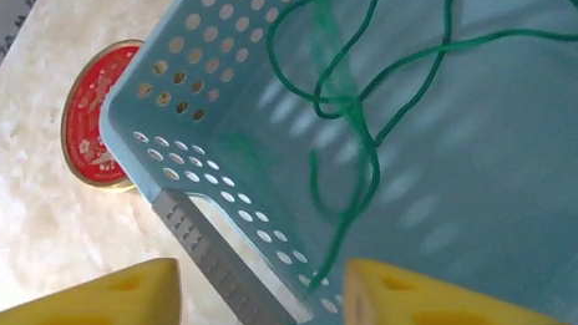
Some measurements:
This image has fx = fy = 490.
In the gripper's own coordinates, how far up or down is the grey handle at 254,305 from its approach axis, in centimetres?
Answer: 7.5 cm down
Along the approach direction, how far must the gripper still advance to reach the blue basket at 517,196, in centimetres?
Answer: 10.9 cm
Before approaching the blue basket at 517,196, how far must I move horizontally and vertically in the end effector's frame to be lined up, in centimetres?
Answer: 11.6 cm right, 6.2 cm down
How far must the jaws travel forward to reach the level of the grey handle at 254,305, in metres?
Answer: 0.061 m
